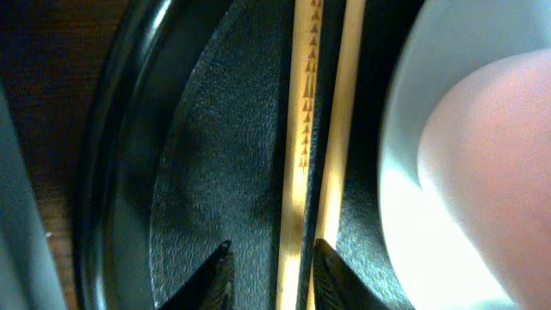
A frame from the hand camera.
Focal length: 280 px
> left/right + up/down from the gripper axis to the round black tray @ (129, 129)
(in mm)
43 mm left / 43 mm up
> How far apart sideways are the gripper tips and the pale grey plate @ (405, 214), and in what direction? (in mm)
46 mm right
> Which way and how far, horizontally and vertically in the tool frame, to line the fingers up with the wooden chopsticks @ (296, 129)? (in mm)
8 mm right / 39 mm up
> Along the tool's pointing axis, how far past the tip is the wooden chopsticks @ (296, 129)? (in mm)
About 17 mm
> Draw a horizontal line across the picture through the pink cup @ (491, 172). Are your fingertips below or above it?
Below
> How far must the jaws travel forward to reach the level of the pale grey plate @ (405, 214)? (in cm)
About 0.7 cm
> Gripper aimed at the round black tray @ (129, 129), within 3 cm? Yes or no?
No
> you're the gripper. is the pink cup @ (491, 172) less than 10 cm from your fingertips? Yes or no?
Yes
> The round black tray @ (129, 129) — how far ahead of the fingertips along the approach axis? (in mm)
About 7 mm
